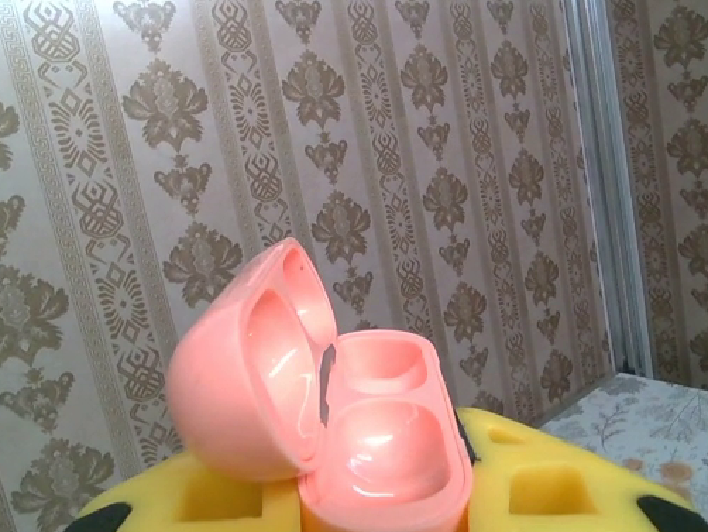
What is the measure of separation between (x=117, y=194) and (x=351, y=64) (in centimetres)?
25.7

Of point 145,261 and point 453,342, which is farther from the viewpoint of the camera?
point 453,342

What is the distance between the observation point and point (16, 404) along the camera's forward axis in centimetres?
40.8

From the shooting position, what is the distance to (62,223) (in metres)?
0.417

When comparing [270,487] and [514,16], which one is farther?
[514,16]

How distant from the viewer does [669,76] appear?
658 millimetres

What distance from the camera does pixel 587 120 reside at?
29.04 inches

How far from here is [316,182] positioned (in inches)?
20.80

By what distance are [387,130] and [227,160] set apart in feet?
0.580

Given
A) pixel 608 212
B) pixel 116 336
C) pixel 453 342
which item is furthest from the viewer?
pixel 608 212

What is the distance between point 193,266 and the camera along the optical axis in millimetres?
471

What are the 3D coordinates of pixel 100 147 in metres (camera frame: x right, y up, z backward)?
(-0.196, 0.092, -0.427)

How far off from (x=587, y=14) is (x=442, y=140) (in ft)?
0.985

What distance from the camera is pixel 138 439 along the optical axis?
45.5cm

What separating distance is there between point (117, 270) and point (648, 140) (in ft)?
2.148

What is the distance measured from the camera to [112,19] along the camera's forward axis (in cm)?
42.4

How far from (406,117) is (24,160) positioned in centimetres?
35.7

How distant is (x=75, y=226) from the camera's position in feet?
1.382

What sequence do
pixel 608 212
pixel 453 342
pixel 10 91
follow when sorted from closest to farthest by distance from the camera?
pixel 10 91 → pixel 453 342 → pixel 608 212

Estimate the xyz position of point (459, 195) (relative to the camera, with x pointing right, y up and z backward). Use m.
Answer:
(0.122, 0.082, -0.628)

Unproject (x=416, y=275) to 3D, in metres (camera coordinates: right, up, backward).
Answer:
(0.069, -0.010, -0.600)

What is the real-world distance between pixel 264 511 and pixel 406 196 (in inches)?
21.18

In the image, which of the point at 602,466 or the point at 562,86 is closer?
the point at 602,466
